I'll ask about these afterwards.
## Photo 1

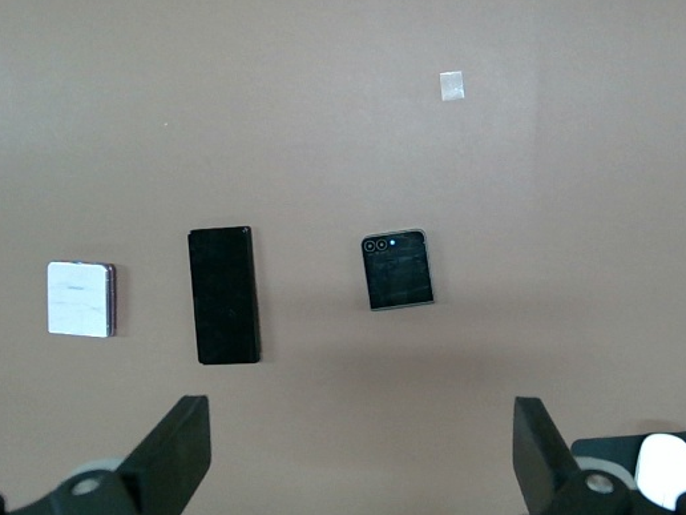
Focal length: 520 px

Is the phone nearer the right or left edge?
left
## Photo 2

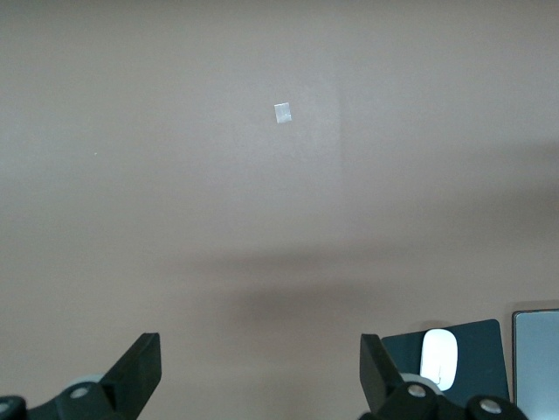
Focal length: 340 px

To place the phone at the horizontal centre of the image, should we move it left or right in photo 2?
left
